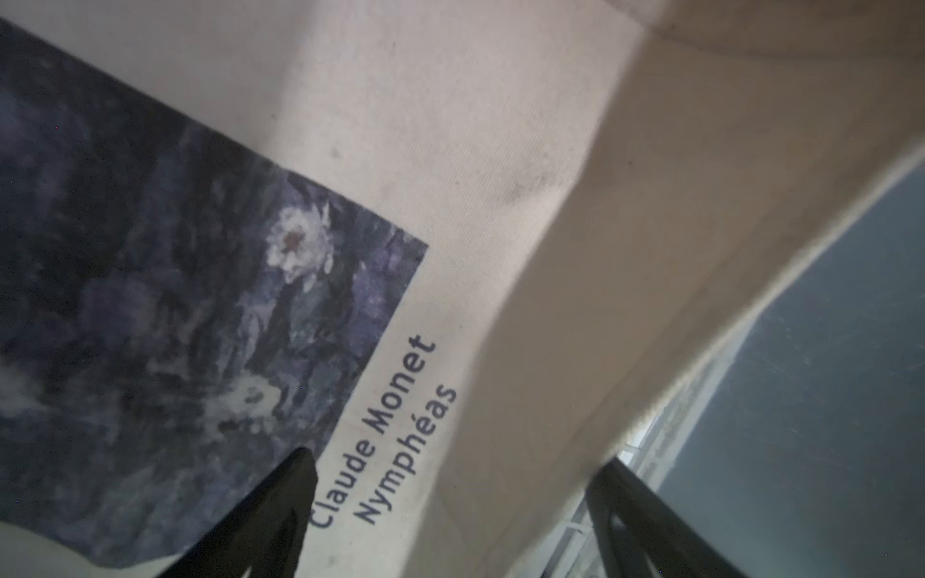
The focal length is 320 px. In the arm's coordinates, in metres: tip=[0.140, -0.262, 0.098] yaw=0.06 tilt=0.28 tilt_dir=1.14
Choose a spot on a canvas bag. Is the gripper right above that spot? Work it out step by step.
Canvas bag: pixel (500, 150)
Spot straight below the gripper: (437, 377)
Gap right in the image ~ 0.021 m
Gap up in the image ~ 0.087 m
Image right, in the arm's axes = (cos(yaw), sin(yaw)) = (cos(0.06), sin(0.06)) = (0.998, 0.060)
Image up, in the arm's axes = (-sin(yaw), cos(yaw)) = (-0.060, 0.998)
Move = gap right * image right + gap up * image up = 0.021 * (0.998, 0.060) + 0.087 * (-0.060, 0.998) = (0.016, 0.088) m
Target = tip + move = (0.140, -0.262) + (0.016, 0.088) = (0.156, -0.174) m
Length of the move = sqrt(0.016**2 + 0.088**2) = 0.089 m
Lined up (within 0.02 m)? 0.089 >= 0.02, so no
